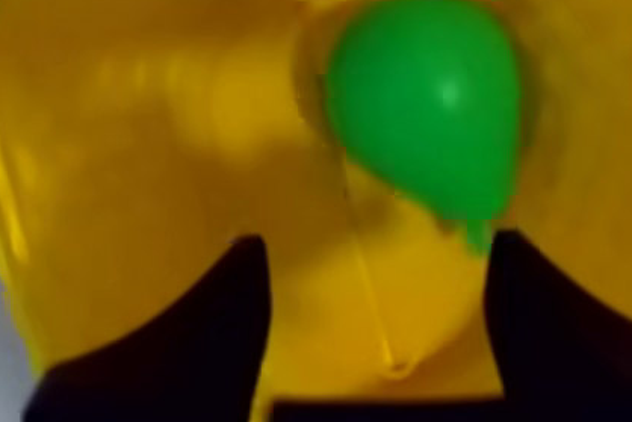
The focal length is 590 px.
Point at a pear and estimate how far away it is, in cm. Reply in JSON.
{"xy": [425, 99], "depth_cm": 18.3}
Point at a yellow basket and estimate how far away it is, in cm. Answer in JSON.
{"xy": [89, 159], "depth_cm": 17.6}
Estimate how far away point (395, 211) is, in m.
0.229
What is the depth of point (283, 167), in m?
0.226
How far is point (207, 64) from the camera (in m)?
0.213
